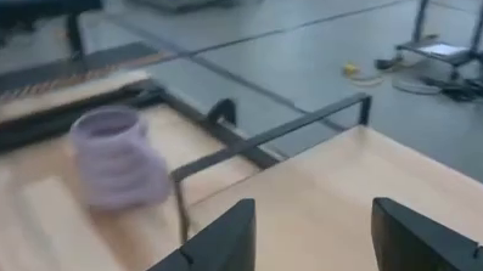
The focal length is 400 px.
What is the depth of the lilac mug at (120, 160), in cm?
49.5
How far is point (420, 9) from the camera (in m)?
3.596
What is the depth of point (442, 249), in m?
0.073
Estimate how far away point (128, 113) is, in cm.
48.6
